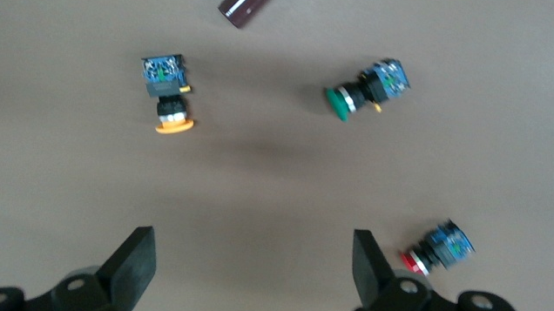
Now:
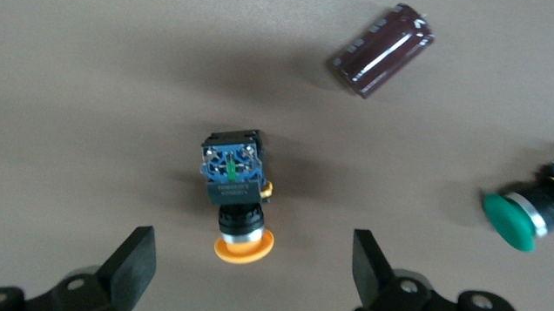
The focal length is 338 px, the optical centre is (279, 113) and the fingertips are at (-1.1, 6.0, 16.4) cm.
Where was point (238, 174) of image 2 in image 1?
[165, 77]
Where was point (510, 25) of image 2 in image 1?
out of view
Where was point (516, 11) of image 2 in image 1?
out of view
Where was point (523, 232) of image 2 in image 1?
[341, 108]
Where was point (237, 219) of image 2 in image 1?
[166, 104]
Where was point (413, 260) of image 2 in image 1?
[289, 139]
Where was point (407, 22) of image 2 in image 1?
out of view
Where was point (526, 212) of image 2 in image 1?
[344, 96]
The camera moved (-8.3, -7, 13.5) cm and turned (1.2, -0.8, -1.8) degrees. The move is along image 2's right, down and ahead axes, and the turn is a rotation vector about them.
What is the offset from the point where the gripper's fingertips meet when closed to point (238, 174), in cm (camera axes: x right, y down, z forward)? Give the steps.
In image 1: (165, 77)
Lens distortion: small
Corrected for the turn = (165, 77) rotated by (-1.2, 0.8, 1.8) degrees = (172, 81)
Parallax in y = 81 − 174 = -93 px
Pixels from centre = 81 − 113 = -32 px
Depth = (focal length × move down − pixels from centre × move ahead) / parallax = (338 × (-7) − (-32) × 13.5) / (-93) = (-2366 − (-432)) / (-93) = -1934 / (-93) = 20.8 cm
Right of the camera = (x − centre x) × depth / focal length = (238 − 279) × 20.8 / 338 = -2.5 cm
Down from the camera = (y − centre y) × depth / focal length = (174 − 113) × 20.8 / 338 = 3.8 cm
From the fingertips = (right, down, depth) − fingertips = (-2.5, 3.8, 20.8) − (-1.1, 6.0, 16.4) = (-1.4, -2.2, 4.4) cm
Between the fingers? no
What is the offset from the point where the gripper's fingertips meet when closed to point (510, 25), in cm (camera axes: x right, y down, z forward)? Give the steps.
In image 1: out of view, so can't triangulate
Depth by eye ≈ 20.3 cm
Right of the camera ≈ 14.0 cm
Down from the camera ≈ -5.4 cm
From the fingertips = (right, down, depth) − fingertips = (14.0, -5.4, 20.3) − (-1.1, 6.0, 16.4) = (15.1, -11.4, 3.9) cm
Between the fingers? no
